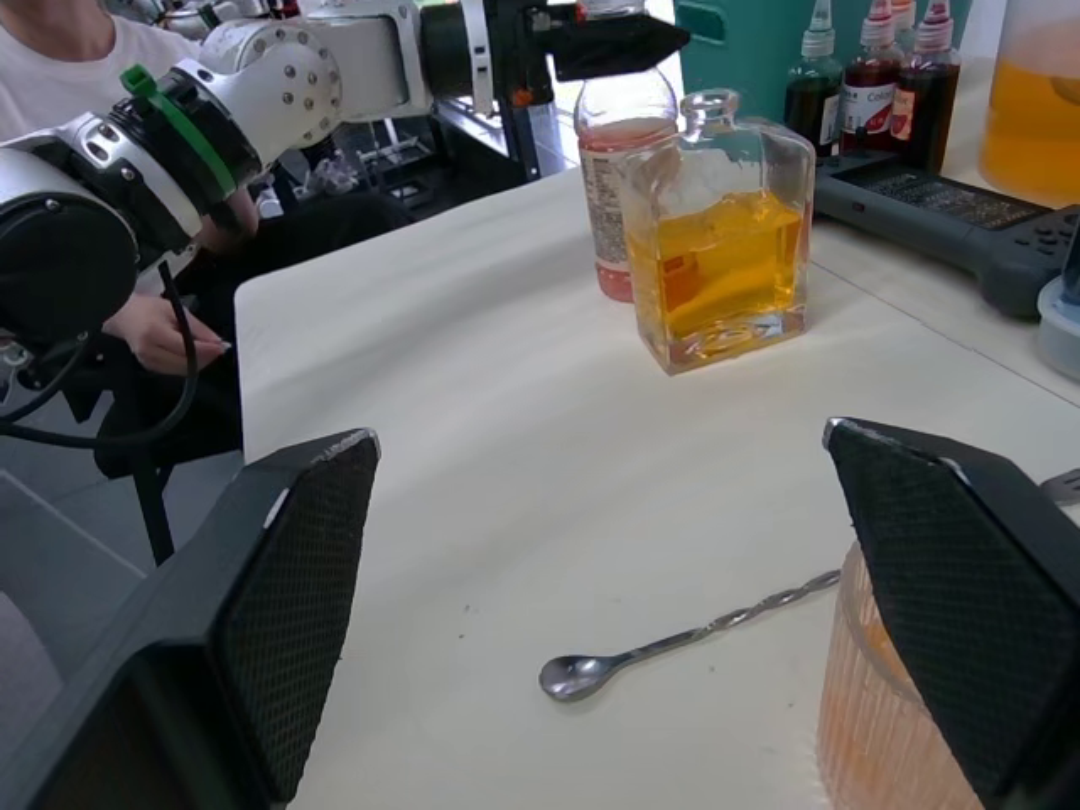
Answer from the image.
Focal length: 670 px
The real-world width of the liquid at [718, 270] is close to 10 centimeters.
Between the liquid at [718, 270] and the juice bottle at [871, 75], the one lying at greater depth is the juice bottle.
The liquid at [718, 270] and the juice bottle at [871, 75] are 25 centimeters apart.
